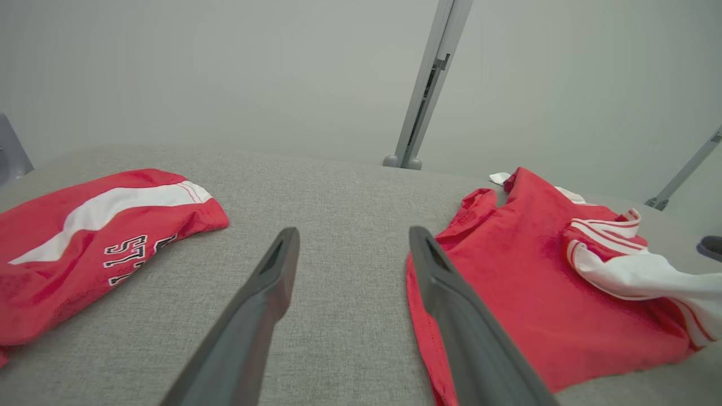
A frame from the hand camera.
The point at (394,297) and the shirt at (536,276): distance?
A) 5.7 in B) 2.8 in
A
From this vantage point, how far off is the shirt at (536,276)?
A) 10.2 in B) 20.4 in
A
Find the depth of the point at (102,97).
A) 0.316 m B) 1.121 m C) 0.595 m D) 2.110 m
C
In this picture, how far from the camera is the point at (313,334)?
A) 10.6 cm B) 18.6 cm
B
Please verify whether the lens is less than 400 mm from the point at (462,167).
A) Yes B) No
B
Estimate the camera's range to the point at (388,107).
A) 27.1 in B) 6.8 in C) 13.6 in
A
